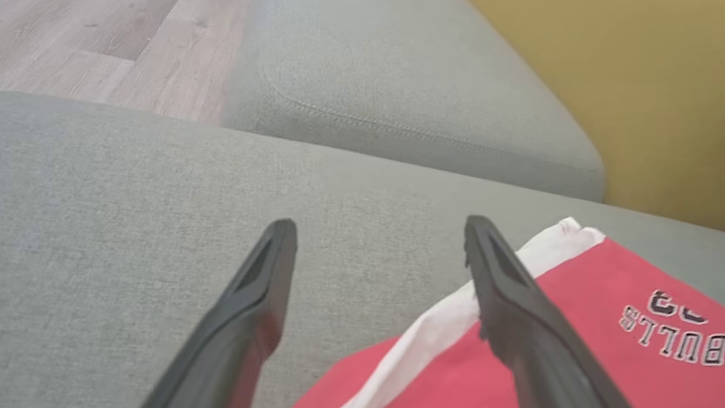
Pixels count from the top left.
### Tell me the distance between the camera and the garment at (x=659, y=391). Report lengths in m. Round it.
Roughly 0.22 m.

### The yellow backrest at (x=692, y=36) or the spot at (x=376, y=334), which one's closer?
The spot at (x=376, y=334).

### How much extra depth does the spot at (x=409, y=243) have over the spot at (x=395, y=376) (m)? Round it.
Roughly 0.11 m.

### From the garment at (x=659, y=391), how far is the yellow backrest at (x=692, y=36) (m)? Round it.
Roughly 0.60 m.

